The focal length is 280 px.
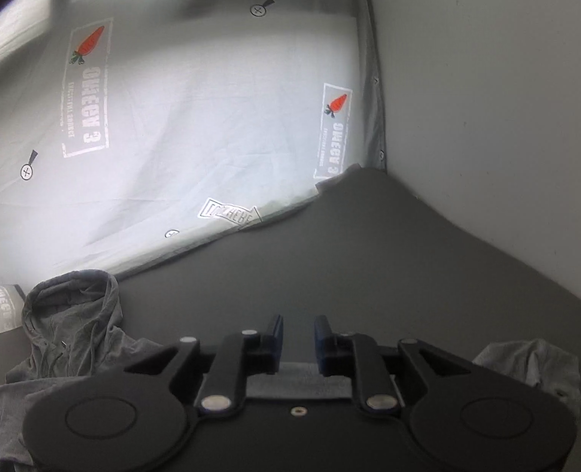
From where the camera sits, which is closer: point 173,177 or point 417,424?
point 417,424

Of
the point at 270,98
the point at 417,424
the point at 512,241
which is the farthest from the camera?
the point at 270,98

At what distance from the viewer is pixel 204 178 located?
50.1cm

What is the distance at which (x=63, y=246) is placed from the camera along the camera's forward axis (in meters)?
0.405

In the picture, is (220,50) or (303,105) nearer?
(220,50)

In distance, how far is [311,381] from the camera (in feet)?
0.870

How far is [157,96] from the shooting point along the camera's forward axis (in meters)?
0.389

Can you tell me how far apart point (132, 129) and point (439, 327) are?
1.767 feet

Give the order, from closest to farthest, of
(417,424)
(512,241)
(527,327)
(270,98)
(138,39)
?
1. (417,424)
2. (527,327)
3. (138,39)
4. (512,241)
5. (270,98)

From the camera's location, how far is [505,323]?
0.910ft

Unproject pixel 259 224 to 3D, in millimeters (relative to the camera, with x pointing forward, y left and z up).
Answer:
(597, 65, 25)

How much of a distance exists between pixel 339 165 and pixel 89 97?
1.804 feet

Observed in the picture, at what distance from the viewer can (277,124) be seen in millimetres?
524

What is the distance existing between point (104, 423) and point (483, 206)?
0.548 m

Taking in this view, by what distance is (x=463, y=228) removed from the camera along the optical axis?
477 mm

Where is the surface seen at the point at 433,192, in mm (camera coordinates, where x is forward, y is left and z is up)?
(524, -292, 92)

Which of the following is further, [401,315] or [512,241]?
[512,241]

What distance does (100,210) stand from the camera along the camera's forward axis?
422 millimetres

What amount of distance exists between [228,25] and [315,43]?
18.4cm

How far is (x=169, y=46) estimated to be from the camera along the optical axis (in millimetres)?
356

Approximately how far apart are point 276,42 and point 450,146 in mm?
376

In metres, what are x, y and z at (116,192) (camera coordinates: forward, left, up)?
(0.424, 0.305, 0.079)
